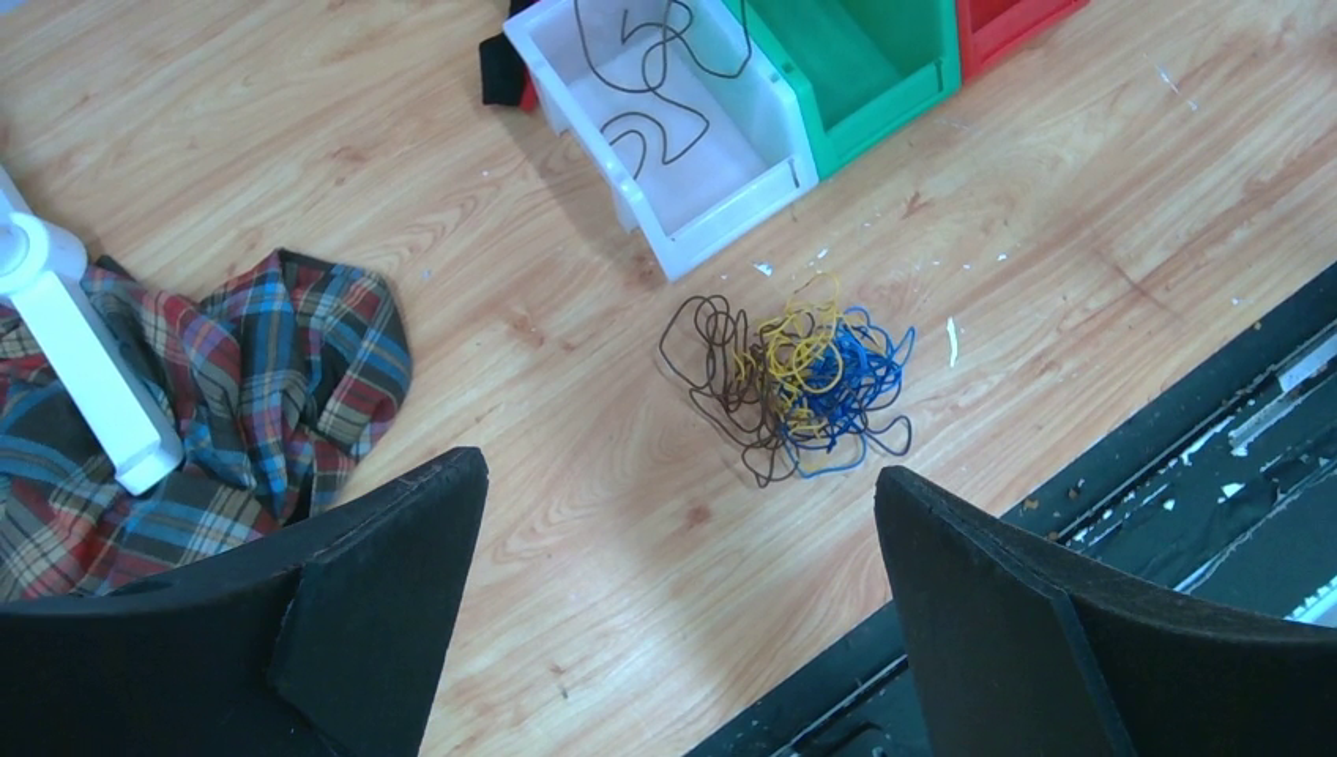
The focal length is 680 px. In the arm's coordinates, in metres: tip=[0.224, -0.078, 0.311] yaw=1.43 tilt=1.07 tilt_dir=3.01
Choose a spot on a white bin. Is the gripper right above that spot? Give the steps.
White bin: pixel (694, 204)
Going straight down, the gripper lands at: (686, 502)
Error right in the image ≈ 0.001 m
Error up in the image ≈ 0.204 m
Image right, in the arm's axes = (cos(yaw), sin(yaw)) = (cos(1.43), sin(1.43)) = (0.140, 0.990)
Image up, in the arm's axes = (-sin(yaw), cos(yaw)) = (-0.990, 0.140)
Move = error right × image right + error up × image up = 0.001 × (0.140, 0.990) + 0.204 × (-0.990, 0.140) = (-0.202, 0.030) m
New position = tip + move = (0.224, -0.078) + (-0.202, 0.030) = (0.022, -0.048) m
Distance to move = √((-0.202)² + 0.030²) = 0.204 m
Lined up (within 0.02 m)? 0.204 ≥ 0.02, so no
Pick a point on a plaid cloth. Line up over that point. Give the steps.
Plaid cloth: pixel (276, 366)
Going straight down, the gripper lands at: (686, 502)
Error right in the image ≈ -0.247 m
Error up in the image ≈ 0.072 m
Image right, in the arm's axes = (cos(yaw), sin(yaw)) = (cos(1.43), sin(1.43)) = (0.140, 0.990)
Image up, in the arm's axes = (-sin(yaw), cos(yaw)) = (-0.990, 0.140)
Move = error right × image right + error up × image up = -0.247 × (0.140, 0.990) + 0.072 × (-0.990, 0.140) = (-0.106, -0.234) m
New position = tip + move = (0.224, -0.078) + (-0.106, -0.234) = (0.118, -0.312) m
Distance to move = √((-0.106)² + (-0.234)²) = 0.257 m
Lined up already (within 0.02 m)? 0.257 ≥ 0.02, so no
